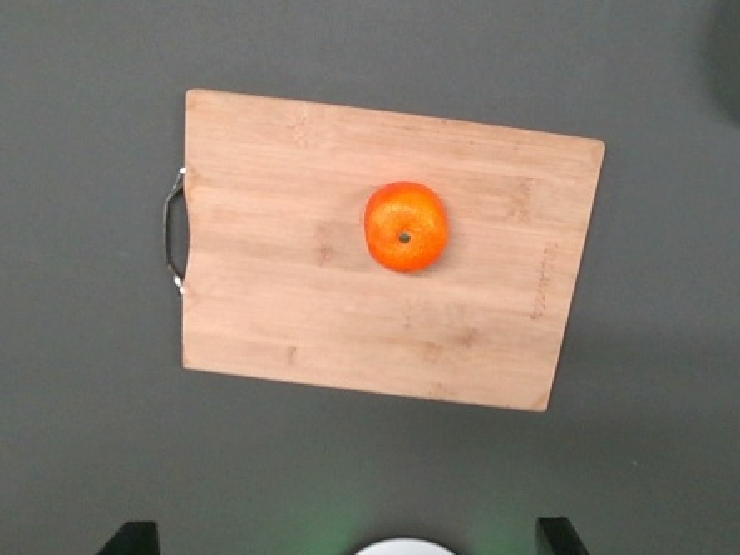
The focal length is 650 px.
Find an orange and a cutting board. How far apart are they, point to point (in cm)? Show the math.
Orange: at (406, 220), depth ≈ 47.1 cm
Cutting board: at (288, 301), depth ≈ 55.2 cm
Difference in the image plane ≈ 11.4 cm
Depth difference = 55.2 - 47.1 = 8.1 cm
Straight-line distance = √(difference in the image plane² + depth difference²) = √(11.4² + 8.1²) = 14.0 cm
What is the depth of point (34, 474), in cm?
62.5
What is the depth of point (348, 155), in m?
0.510
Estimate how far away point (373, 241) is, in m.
0.479
